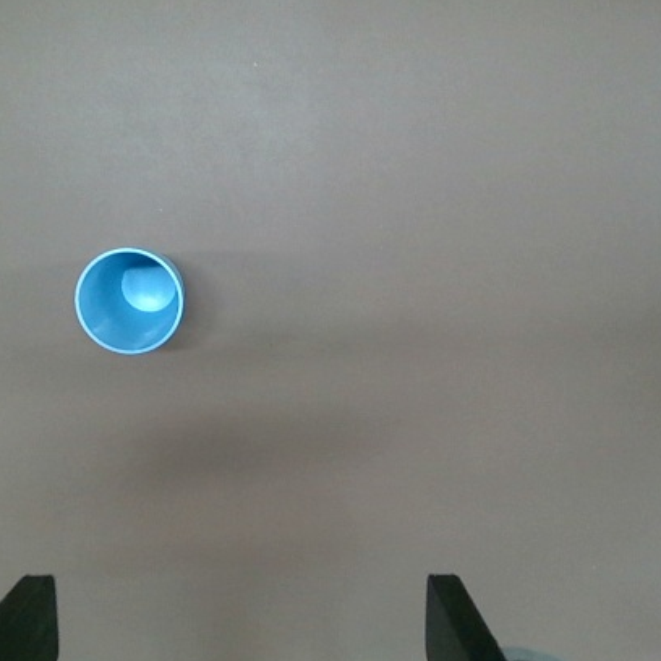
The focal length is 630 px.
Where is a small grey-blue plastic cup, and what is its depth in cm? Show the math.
Position in the image: (128, 295)
Opposite edges: (129, 248), (129, 353)
Size in the image = 353 - 248 = 105 px
Actual size ≈ 8.8 cm
Depth = focal length * actual size / size in the image = 630 * 8.8 / 105 = 52.8 cm
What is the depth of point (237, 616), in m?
0.662
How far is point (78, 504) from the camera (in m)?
0.617
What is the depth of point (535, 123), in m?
0.553
